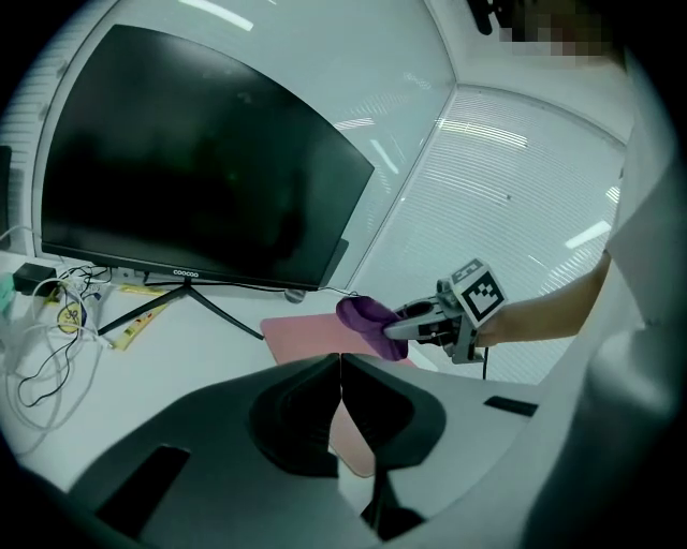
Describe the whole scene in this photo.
A wide-angle view shows a white desk with a switched-off monitor, a tangle of cables on the left and a pink mat. On the right, an arm reaches in with a gripper device bearing a black-and-white square marker, which is holding a purple item. The camera's own dark gripper jaws fill the lower part of the view, and glass walls with blinds stand behind the desk.
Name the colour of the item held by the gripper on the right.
It is purple.
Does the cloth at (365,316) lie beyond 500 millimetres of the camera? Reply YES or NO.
NO
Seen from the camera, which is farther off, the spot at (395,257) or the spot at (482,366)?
the spot at (395,257)
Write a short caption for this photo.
A hand-held gripper works with an item at a desk in a glass-walled office.
